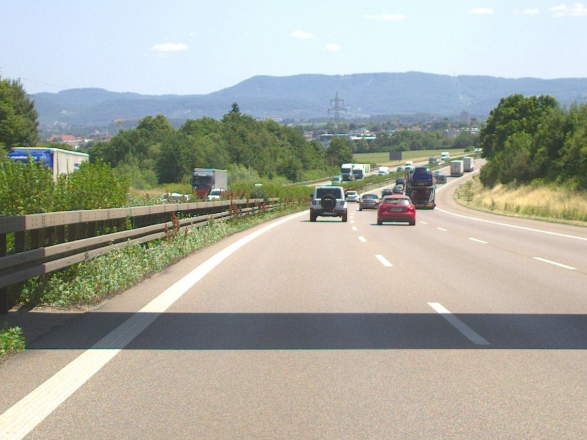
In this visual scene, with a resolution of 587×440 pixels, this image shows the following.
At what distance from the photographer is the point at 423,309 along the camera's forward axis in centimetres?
2297

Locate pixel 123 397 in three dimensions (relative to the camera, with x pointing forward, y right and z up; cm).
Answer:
(1308, -125, -130)

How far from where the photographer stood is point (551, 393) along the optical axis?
534 inches

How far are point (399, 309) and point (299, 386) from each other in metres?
9.22

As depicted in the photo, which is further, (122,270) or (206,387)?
(122,270)

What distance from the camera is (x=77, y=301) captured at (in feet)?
73.2

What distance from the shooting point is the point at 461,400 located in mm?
13071

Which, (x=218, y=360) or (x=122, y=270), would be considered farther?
(x=122, y=270)

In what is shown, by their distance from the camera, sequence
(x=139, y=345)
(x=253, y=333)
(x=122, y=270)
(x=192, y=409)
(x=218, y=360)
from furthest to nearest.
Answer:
(x=122, y=270) > (x=253, y=333) > (x=139, y=345) > (x=218, y=360) > (x=192, y=409)

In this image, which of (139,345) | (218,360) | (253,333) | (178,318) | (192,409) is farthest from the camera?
(178,318)

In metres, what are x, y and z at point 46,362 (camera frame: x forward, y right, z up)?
(15.65, -2.18, -1.25)

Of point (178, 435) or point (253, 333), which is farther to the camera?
point (253, 333)

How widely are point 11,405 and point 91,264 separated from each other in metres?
12.0

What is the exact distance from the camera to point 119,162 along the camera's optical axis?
3091 centimetres

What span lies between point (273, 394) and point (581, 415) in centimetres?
243

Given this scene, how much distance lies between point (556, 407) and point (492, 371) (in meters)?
2.52

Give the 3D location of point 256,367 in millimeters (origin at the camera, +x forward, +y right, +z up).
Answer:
(15424, -324, -1278)

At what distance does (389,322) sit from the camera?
2040cm

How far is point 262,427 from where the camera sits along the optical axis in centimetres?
1152

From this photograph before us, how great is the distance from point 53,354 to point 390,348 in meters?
3.30

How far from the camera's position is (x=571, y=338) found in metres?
18.7

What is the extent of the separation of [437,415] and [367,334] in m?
6.74

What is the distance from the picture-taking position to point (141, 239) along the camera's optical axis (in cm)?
3223
